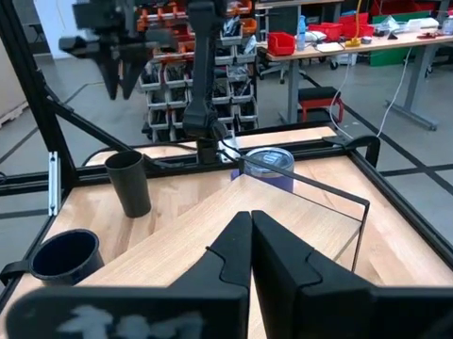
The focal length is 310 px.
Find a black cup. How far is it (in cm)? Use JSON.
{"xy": [125, 164], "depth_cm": 63.8}
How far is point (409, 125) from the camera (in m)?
2.775
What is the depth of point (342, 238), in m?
0.360
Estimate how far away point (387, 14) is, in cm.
427.2
